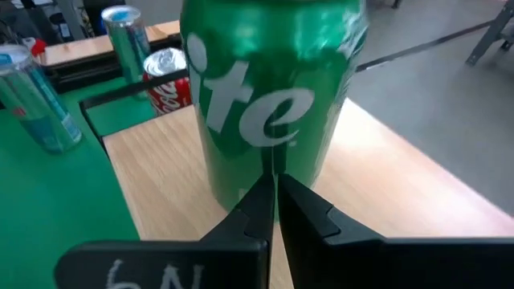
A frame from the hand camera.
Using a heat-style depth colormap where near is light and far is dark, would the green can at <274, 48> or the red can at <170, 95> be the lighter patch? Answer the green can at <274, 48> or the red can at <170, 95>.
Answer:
the green can
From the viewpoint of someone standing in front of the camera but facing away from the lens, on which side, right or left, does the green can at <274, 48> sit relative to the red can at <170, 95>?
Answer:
right
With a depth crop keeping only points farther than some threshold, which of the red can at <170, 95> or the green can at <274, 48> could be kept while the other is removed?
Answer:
the red can
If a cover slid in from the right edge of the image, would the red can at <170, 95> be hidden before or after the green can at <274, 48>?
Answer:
after
